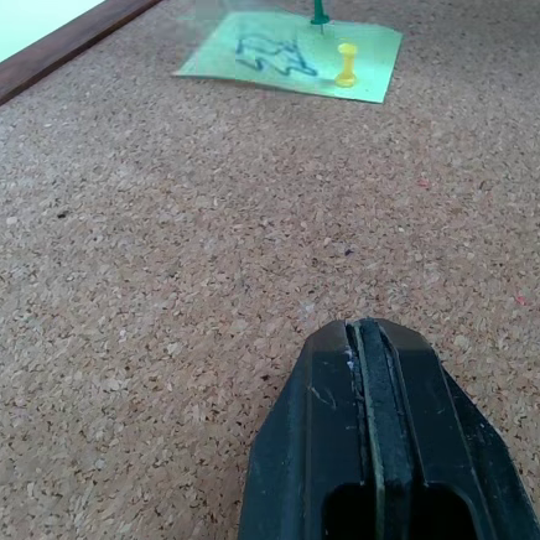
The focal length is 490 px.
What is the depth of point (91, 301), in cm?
11.8
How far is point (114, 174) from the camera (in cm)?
14.5
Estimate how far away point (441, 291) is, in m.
0.119
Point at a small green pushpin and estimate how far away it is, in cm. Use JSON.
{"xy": [321, 17], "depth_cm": 19.7}
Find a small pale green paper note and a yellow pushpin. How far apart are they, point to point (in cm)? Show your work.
Small pale green paper note: at (263, 48), depth ≈ 18.8 cm
Yellow pushpin: at (346, 79), depth ≈ 17.5 cm
Offset across the image ≈ 3.6 cm
Depth offset = 18.8 - 17.5 = 1.3 cm
Distance = √(offset across the image² + depth offset²) = √(3.6² + 1.3²) = 3.8 cm
